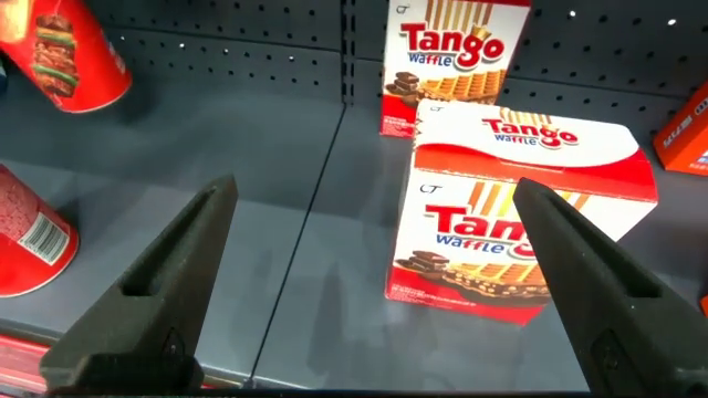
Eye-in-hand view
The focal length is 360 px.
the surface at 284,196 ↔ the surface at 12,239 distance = 19.0 cm.
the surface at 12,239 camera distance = 23.4 cm.
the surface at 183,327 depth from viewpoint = 8.1 cm.
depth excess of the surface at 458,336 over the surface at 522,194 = 12.9 cm.
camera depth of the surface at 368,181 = 33.5 cm.
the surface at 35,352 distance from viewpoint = 23.9 cm.
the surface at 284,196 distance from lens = 32.5 cm.
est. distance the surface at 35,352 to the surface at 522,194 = 31.5 cm.
